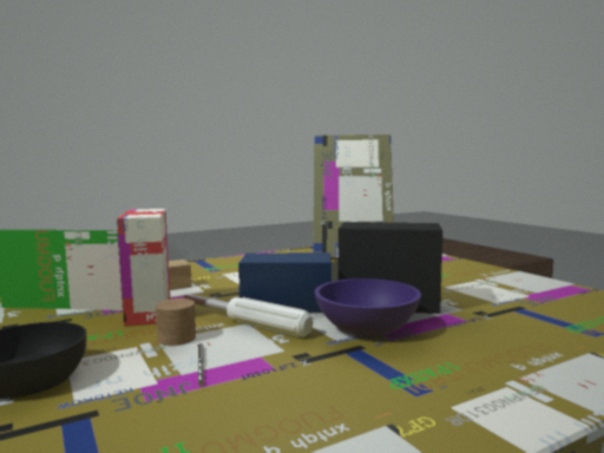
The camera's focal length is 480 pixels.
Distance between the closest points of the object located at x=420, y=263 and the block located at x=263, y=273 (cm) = 0.6
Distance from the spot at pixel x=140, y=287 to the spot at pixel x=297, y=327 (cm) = 13.5
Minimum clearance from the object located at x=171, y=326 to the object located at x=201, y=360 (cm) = 1.3
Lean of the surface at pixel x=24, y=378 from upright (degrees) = 16
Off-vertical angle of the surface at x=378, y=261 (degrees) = 0
